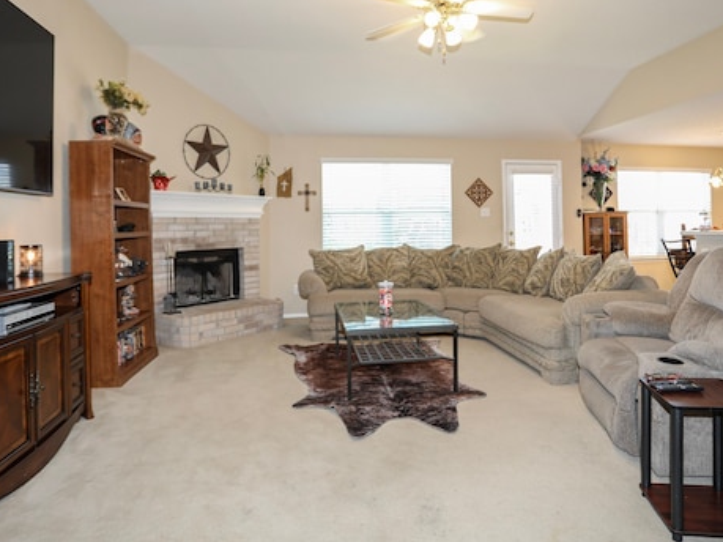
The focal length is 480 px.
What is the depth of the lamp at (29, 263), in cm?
281.2
